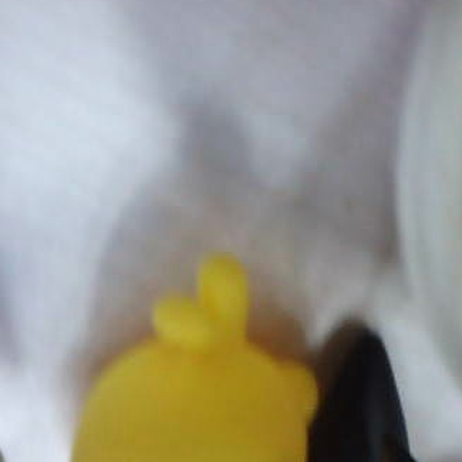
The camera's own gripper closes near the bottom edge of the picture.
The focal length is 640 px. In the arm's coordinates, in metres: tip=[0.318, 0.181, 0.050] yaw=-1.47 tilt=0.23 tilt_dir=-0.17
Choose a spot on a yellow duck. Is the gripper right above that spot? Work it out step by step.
Yellow duck: at (189, 449)
Spot straight below the gripper: (196, 444)
Offset right in the picture ≈ 0.000 m
Offset up in the picture ≈ 0.008 m
Picture right, in the arm's axes = (cos(yaw), sin(yaw)) = (cos(-1.47), sin(-1.47)) = (0.101, -0.995)
Picture up, in the arm's axes = (-sin(yaw), cos(yaw)) = (0.995, 0.101)
Move = offset right × picture right + offset up × picture up = 0.000 × (0.101, -0.995) + 0.008 × (0.995, 0.101) = (0.008, 0.001) m
Target = tip + move = (0.318, 0.181) + (0.008, 0.001) = (0.326, 0.182) m
Length of the move = √(0.008² + 0.001²) = 0.008 m
Lined up (within 0.02 m)? 0.008 < 0.02, so yes
